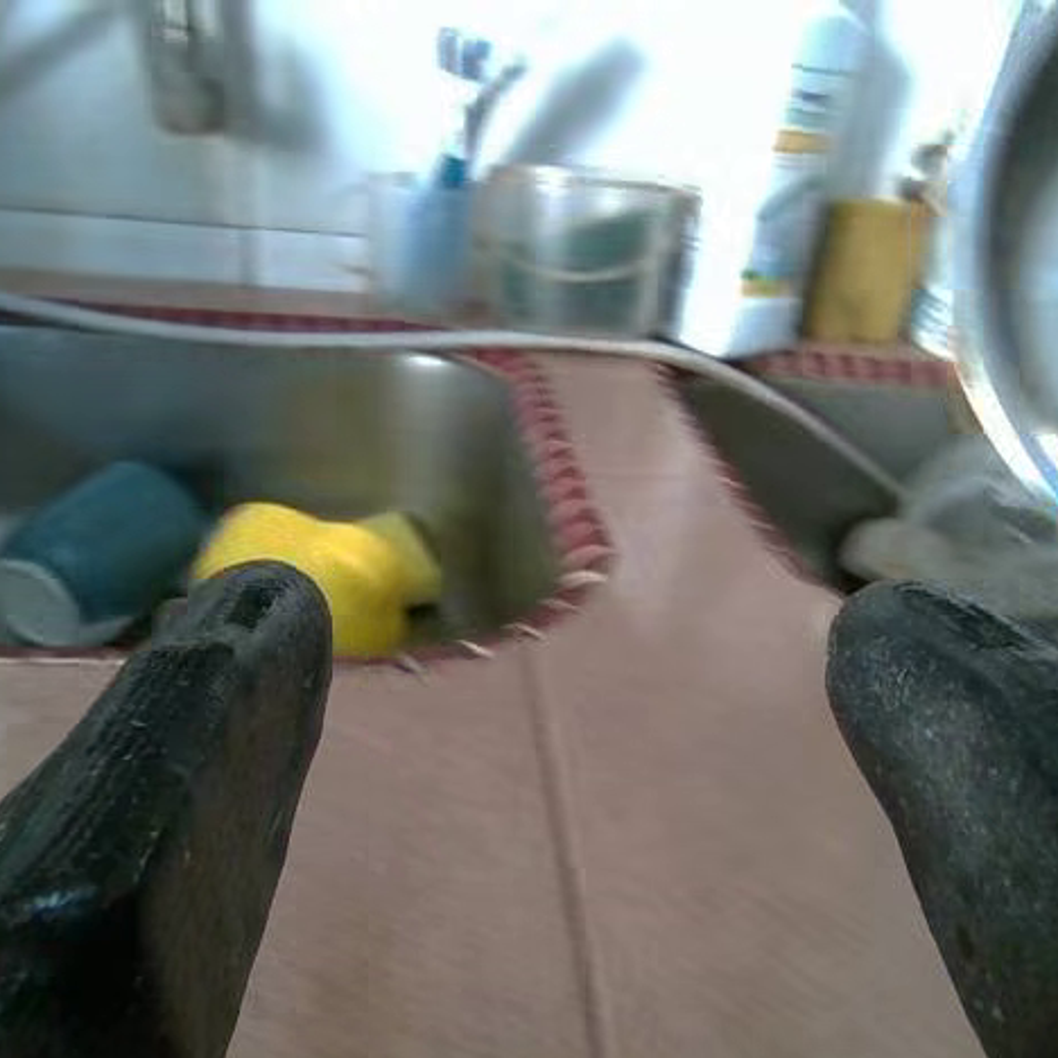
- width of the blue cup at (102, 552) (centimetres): 7.7
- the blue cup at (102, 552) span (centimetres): 11.4
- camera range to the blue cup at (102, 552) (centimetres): 47.4
